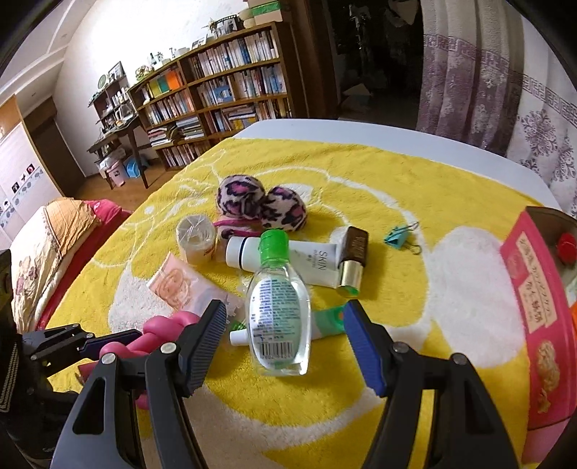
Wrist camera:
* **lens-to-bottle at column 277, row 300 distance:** 13.3 centimeters.
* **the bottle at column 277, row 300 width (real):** 4.1 centimeters.
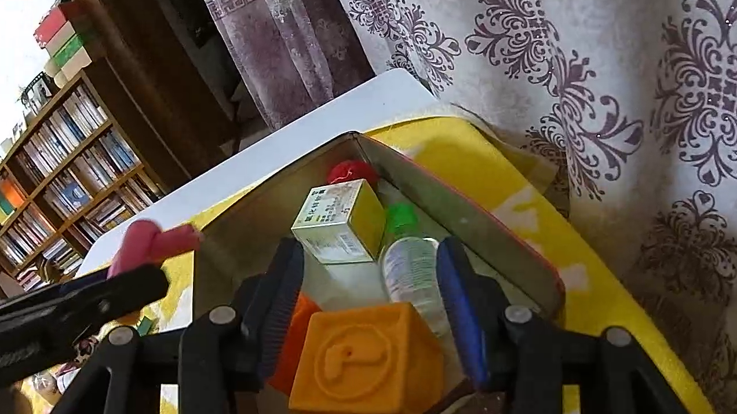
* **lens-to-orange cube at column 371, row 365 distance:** 12.9 centimeters.
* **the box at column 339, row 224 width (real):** 6.8 centimeters.
